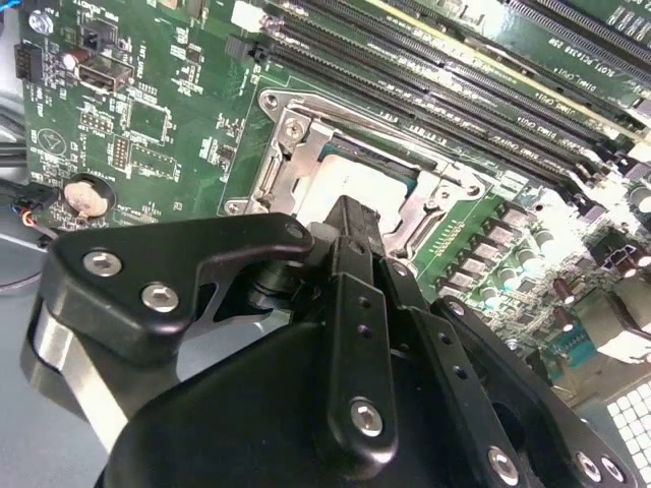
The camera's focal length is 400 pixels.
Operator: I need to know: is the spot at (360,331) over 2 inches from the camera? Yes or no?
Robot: yes
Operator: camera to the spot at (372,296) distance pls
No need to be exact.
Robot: 4 inches from the camera.
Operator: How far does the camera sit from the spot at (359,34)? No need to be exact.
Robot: I'd estimate 6 inches.
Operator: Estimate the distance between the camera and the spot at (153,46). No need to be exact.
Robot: The depth is 6 inches.
